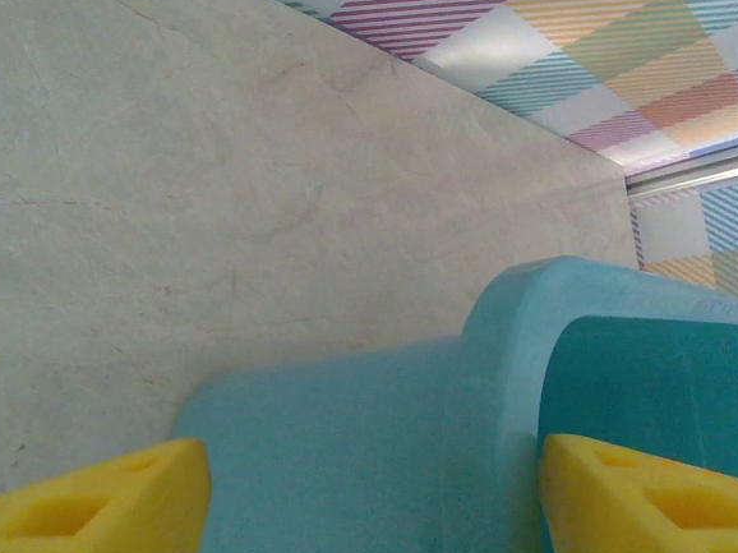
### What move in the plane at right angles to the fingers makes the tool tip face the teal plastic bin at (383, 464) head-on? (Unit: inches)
Right by 0.1 in, down by 1.2 in.

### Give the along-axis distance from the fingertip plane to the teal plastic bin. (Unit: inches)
1.1 in.

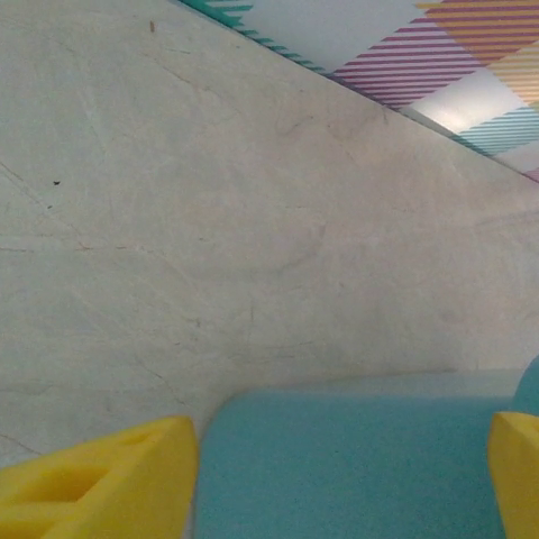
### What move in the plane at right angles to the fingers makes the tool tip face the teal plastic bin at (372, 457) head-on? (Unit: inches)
Right by 0.5 in, down by 2.1 in.

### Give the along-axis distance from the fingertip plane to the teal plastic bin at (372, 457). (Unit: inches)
1.6 in.

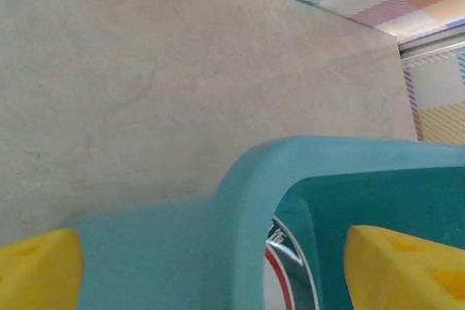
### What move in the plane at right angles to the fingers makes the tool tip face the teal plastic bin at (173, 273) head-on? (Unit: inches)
Left by 0.6 in, down by 2.4 in.

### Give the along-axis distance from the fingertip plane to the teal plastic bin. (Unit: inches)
1.7 in.

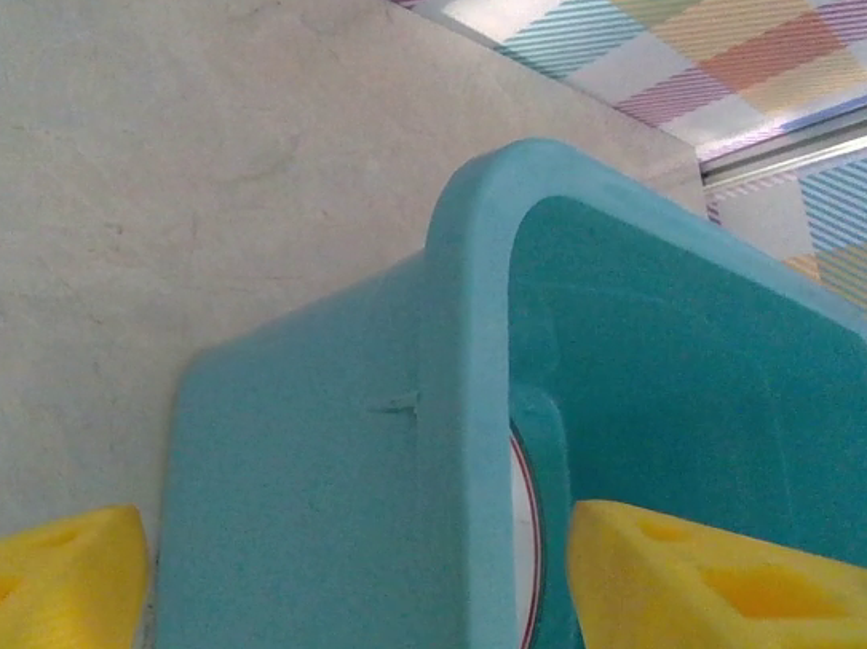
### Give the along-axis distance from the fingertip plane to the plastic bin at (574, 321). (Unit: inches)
7.2 in.

